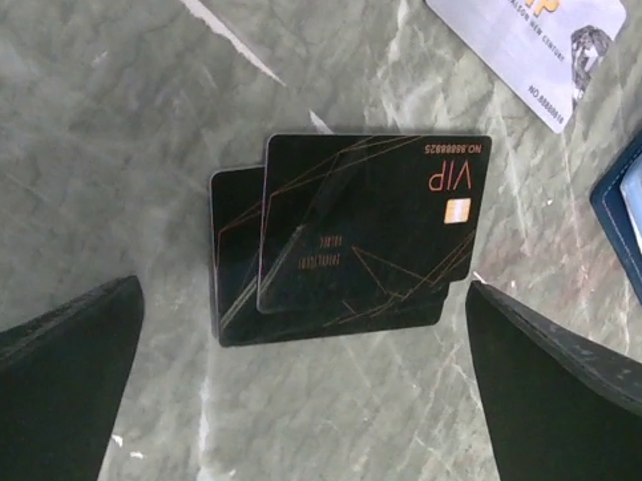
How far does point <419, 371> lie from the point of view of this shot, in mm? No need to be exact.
About 225mm
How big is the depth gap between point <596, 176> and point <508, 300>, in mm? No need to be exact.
About 116mm
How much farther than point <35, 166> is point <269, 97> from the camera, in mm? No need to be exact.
About 24mm
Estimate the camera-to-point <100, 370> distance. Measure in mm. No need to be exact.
About 125mm
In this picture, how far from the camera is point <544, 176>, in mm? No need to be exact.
About 225mm
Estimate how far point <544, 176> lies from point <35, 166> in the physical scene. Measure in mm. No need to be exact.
About 180mm
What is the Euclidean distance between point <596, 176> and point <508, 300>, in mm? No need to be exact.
About 145mm
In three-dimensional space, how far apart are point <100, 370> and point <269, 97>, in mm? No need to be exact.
About 81mm
